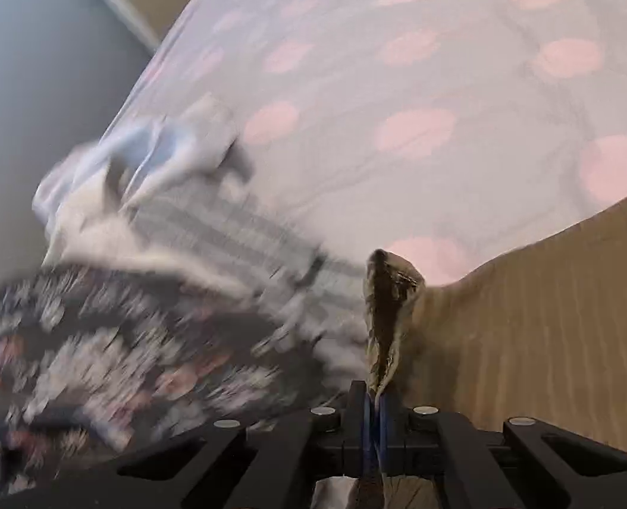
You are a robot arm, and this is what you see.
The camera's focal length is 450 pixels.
The depth of the spot at (103, 89) is 141.3 cm.
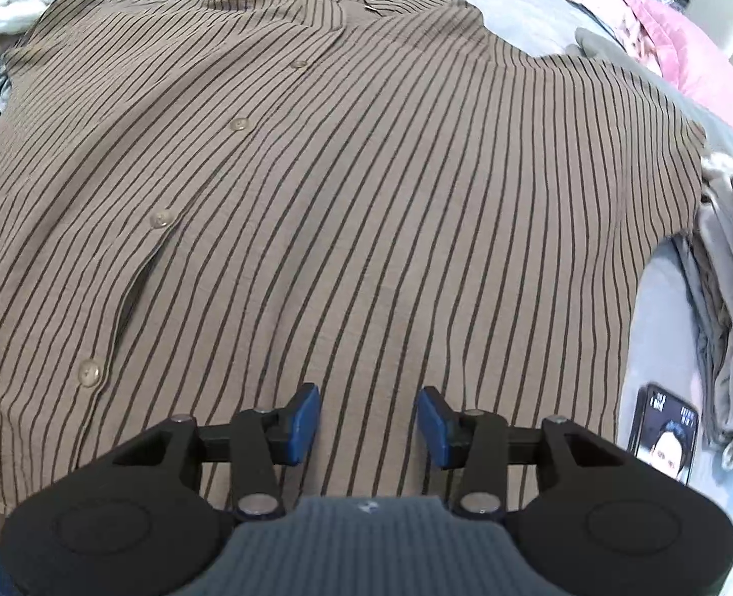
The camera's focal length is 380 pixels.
The depth of the spot at (569, 151) is 28.3 cm.
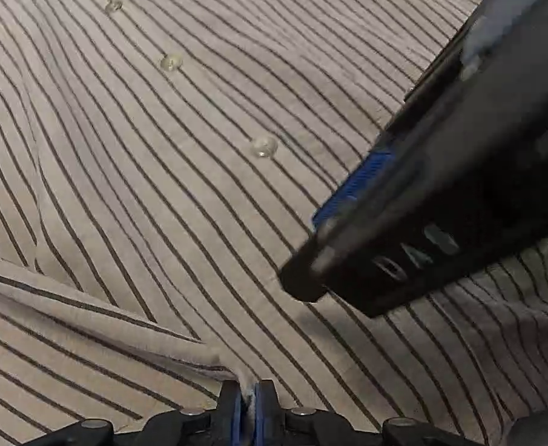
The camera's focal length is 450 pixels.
The depth of the spot at (284, 109) is 23.9 cm.
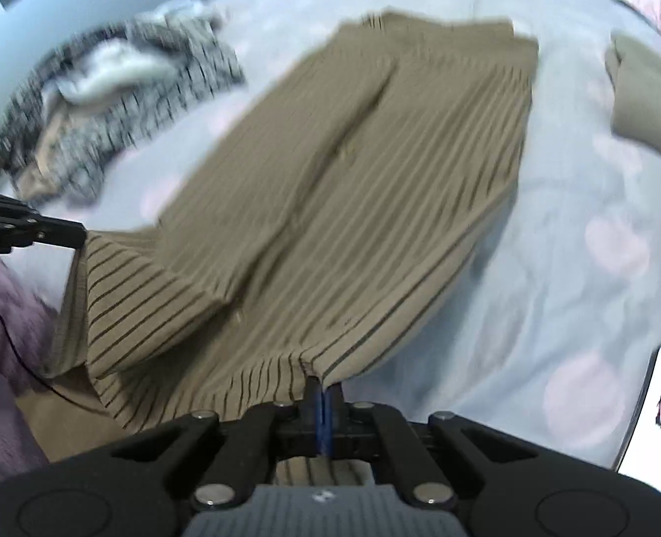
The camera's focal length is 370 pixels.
The depth of the spot at (323, 88) is 41.2 cm.
